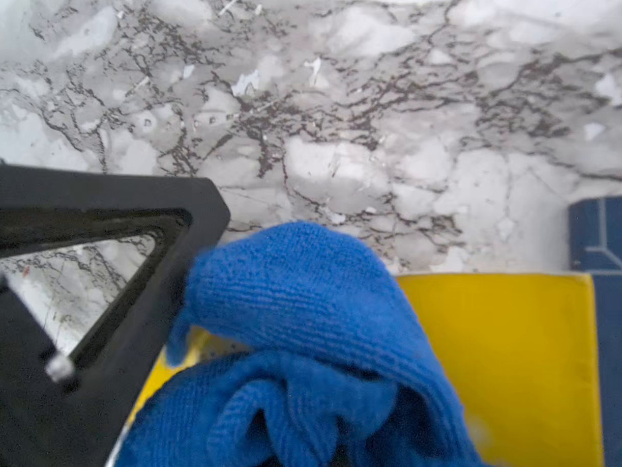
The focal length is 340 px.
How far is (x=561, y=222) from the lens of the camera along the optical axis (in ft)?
0.317

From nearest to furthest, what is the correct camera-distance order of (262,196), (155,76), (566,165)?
(566,165), (262,196), (155,76)

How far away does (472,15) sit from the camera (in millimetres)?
110

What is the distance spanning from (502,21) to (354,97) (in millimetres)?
47

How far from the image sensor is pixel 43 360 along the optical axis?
0.198 feet

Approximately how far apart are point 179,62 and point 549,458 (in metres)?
0.172

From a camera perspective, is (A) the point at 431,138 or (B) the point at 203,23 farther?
(B) the point at 203,23

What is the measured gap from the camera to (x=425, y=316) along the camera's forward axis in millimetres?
98

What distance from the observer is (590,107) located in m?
0.098

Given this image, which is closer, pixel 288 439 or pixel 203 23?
pixel 288 439

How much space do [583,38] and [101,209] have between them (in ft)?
0.444

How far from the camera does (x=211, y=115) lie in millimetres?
134

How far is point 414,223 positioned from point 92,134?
14.1 centimetres

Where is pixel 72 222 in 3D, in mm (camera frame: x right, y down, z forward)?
(-55, -2, 77)

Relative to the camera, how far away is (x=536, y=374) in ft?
0.290

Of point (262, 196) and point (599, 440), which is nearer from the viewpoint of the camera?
point (599, 440)

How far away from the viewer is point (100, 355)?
0.228ft

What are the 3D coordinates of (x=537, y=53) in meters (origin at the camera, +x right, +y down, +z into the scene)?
(0.065, -0.048, 0.104)

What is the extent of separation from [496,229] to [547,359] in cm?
3.4

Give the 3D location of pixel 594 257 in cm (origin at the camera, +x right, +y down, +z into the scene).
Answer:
(7.4, 0.6, 9.1)

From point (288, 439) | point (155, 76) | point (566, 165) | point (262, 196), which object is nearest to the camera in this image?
point (288, 439)

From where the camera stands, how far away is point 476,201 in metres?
0.104

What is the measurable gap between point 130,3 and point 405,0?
0.116 meters
